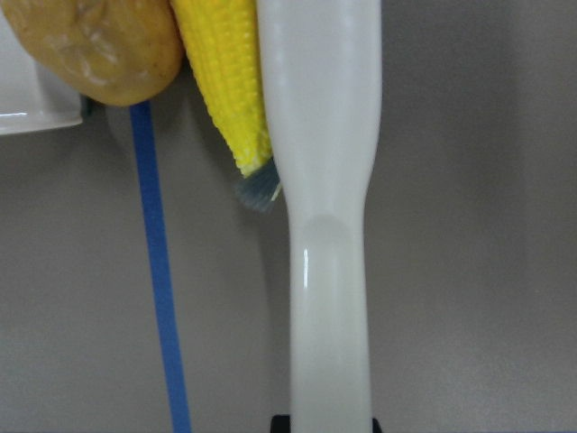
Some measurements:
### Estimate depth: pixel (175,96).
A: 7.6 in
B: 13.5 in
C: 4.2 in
A

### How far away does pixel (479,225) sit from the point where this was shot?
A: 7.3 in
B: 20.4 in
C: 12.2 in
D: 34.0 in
A

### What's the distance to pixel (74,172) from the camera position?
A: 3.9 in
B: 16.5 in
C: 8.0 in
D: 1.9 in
C

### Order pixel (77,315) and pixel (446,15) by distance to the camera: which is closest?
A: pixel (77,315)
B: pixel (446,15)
B

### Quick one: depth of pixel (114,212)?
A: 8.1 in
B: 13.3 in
A

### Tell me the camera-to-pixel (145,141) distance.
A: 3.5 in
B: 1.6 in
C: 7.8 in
C

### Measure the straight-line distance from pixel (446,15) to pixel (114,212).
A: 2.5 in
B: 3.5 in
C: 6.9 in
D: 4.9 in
C

